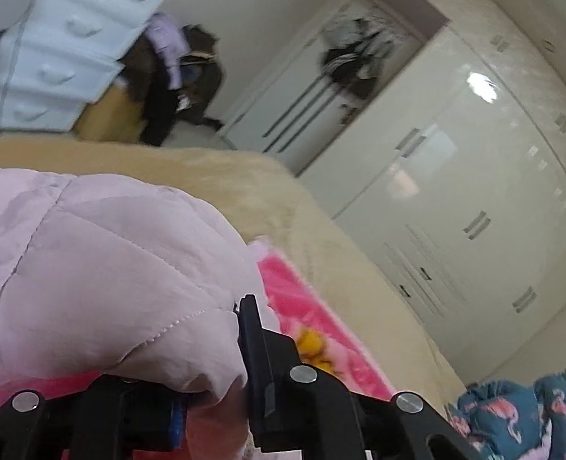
<question>So is pixel (383, 65) further from the camera than 20 ft, would you say?</question>
<answer>No.</answer>
<question>Which lies at a shorter distance from the camera: pixel (115, 125) or pixel (321, 144)?</question>
<answer>Pixel (115, 125).</answer>
<question>Which of pixel (332, 248) and pixel (421, 96) is the camera farther from?</question>
<answer>Pixel (421, 96).</answer>
<question>distance from camera to pixel (410, 38)? A rough figure will do.</question>
<answer>~9 ft.</answer>
